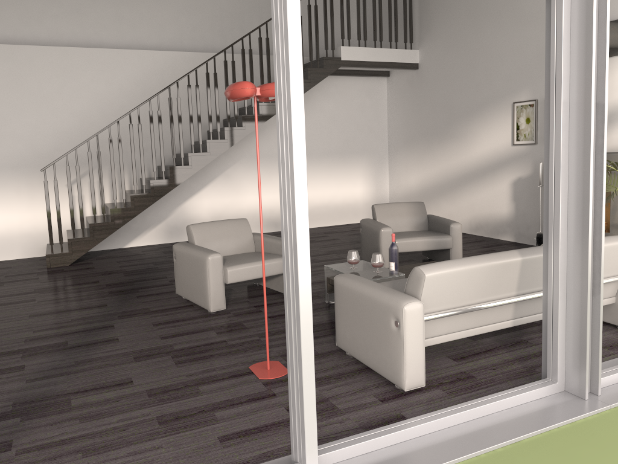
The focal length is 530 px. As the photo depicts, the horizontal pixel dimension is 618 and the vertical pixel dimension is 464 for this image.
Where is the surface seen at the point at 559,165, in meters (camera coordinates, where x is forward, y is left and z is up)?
(2.78, -1.30, 0.24)

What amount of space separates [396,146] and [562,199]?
7212 millimetres

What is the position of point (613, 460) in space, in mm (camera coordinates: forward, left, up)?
(2318, -1319, -1080)

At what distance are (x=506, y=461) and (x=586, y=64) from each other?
1.92 m

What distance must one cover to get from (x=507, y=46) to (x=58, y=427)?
6930 mm

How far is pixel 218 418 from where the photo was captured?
2817 millimetres

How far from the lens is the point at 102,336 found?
165 inches

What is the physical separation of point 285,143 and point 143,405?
1.83 meters

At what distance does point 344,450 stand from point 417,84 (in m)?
7.75

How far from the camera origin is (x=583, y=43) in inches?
105

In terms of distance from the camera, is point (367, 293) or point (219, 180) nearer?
point (367, 293)

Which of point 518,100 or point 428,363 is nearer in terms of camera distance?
point 428,363

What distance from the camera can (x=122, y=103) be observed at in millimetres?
8097

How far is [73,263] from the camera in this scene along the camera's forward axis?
282 inches

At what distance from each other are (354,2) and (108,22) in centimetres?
475

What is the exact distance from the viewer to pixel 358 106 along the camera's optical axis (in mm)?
9820

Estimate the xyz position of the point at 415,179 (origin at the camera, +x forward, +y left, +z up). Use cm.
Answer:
(946, -188, 56)

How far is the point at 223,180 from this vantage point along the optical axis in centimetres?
886

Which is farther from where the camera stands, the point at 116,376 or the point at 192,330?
the point at 192,330

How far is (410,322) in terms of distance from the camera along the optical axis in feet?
9.64

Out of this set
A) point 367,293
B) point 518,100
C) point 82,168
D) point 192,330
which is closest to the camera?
point 367,293

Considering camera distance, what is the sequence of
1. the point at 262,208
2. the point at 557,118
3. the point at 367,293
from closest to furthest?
the point at 557,118 < the point at 367,293 < the point at 262,208

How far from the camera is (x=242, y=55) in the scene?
7.81 metres
